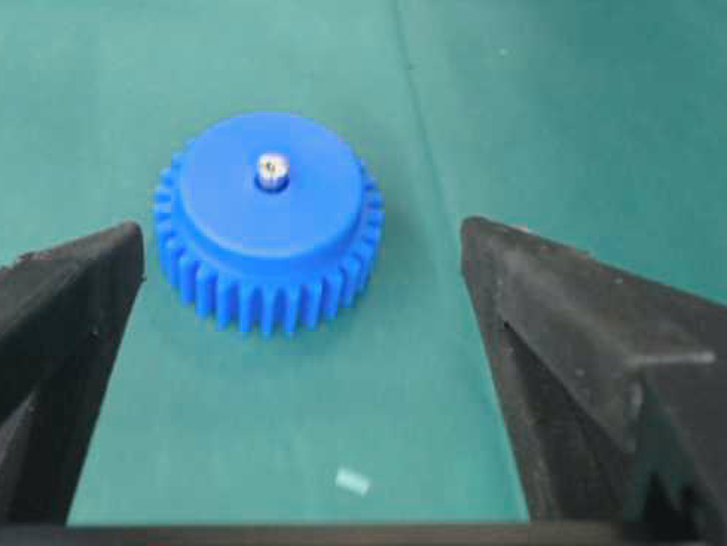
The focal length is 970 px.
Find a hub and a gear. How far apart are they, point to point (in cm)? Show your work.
Hub: at (271, 171), depth ≈ 36.4 cm
Gear: at (268, 223), depth ≈ 35.6 cm
Difference across the image ≈ 1.9 cm
Depth difference = 36.4 − 35.6 = 0.8 cm
Distance = √(difference across the image² + depth difference²) = √(1.9² + 0.8²) = 2.1 cm
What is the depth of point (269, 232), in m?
0.353
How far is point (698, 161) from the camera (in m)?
0.443
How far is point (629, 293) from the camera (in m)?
0.107
